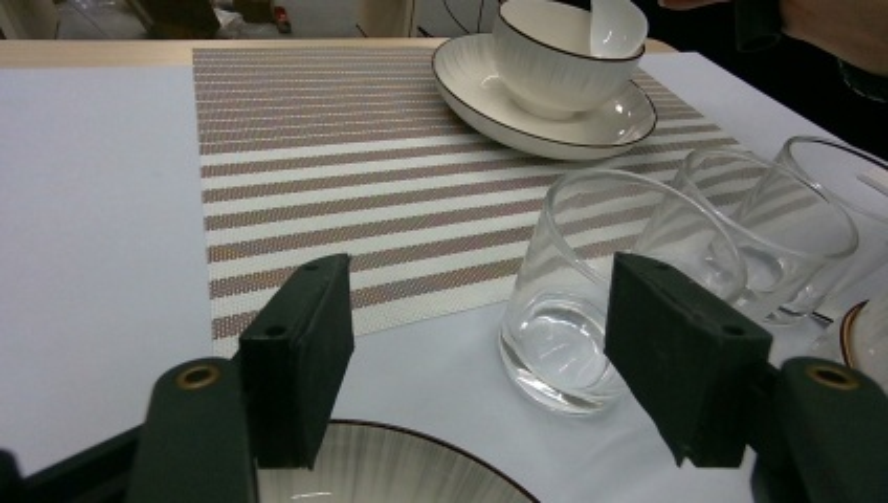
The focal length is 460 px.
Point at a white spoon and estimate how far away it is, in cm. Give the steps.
Pixel: (618, 36)
Edge pixels: (591, 29), (646, 29)
Size in the image = 646 - 591 = 55 px
Real size ≈ 4.3 cm
Distance from the camera = focal length × real size / size in the image = 460 × 4.3 / 55 = 36.0 cm
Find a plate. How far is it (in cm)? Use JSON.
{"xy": [600, 133], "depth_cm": 36.7}
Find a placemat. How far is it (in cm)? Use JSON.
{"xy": [346, 168], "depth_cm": 29.2}
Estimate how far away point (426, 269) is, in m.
0.245
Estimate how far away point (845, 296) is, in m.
0.292
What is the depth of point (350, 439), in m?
0.140
